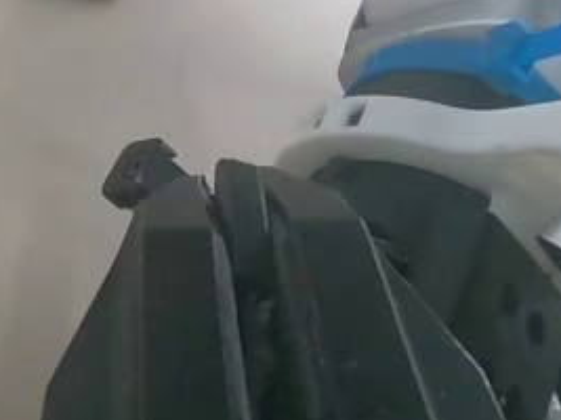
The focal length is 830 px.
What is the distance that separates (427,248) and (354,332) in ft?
0.252

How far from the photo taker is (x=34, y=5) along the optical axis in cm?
30.3

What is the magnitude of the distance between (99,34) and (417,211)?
0.666 ft

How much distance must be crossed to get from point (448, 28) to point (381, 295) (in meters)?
0.125

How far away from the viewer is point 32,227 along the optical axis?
0.222 m

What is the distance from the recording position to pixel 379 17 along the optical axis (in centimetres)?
20.9

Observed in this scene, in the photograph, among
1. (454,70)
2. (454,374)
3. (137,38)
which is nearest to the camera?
(454,374)

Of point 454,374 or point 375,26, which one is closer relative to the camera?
point 454,374

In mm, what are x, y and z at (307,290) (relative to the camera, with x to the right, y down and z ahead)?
(2, 7, 71)

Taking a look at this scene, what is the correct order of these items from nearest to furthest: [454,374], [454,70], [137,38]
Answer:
[454,374], [454,70], [137,38]

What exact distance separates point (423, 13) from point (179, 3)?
192 millimetres

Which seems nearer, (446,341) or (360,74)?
(446,341)

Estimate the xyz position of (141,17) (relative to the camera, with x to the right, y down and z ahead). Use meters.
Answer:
(-0.058, -0.081, 0.340)

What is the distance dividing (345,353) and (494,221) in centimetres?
8.2

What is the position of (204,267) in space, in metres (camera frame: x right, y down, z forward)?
(-0.007, 0.005, 0.073)

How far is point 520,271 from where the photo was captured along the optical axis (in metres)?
0.140

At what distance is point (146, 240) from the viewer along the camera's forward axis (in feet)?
0.247

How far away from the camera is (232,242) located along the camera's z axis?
8.2 cm

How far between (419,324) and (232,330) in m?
0.016

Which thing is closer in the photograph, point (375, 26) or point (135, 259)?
point (135, 259)

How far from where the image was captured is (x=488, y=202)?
14.2 cm

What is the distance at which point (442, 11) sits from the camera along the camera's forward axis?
19.5 centimetres

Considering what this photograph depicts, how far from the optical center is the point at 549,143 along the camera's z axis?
131 mm
